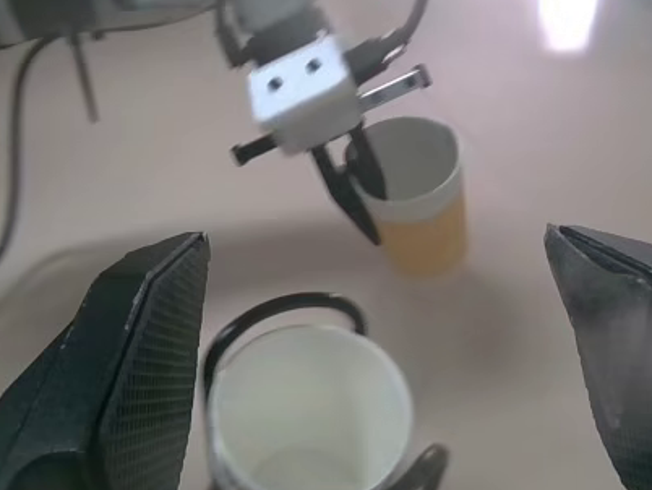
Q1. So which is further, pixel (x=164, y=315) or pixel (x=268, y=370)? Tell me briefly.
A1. Between pixel (x=164, y=315) and pixel (x=268, y=370), the greater distance from the camera belongs to pixel (x=268, y=370).

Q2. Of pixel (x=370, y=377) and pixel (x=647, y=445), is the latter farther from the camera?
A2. No.

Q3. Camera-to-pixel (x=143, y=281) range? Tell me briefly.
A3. Seen from the camera, pixel (x=143, y=281) lies at a depth of 7.7 centimeters.

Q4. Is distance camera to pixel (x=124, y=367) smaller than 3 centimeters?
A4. No.

